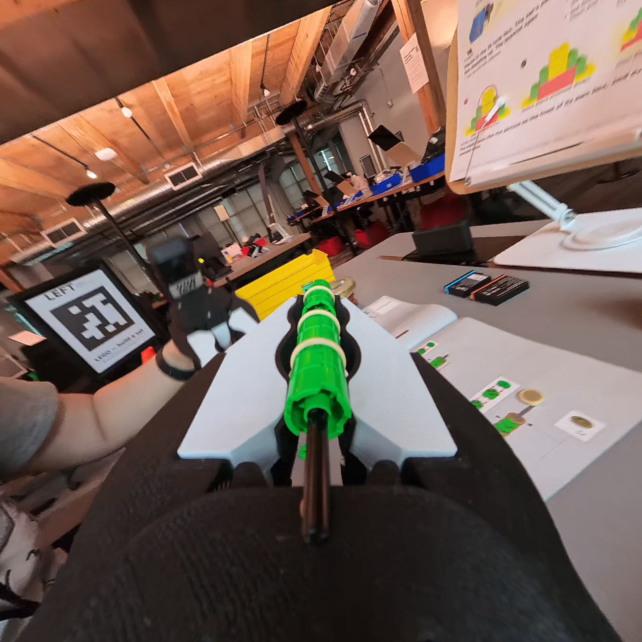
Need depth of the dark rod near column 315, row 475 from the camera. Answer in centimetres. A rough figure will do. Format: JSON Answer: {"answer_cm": 5}
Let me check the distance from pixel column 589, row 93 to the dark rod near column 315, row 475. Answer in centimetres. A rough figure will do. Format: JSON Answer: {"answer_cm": 41}
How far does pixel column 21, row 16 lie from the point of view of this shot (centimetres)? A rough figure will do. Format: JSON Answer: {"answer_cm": 198}
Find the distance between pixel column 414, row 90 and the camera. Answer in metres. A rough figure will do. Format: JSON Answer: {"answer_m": 3.06}
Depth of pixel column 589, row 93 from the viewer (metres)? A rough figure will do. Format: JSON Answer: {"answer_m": 0.26}
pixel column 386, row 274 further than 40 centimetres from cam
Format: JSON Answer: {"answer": true}
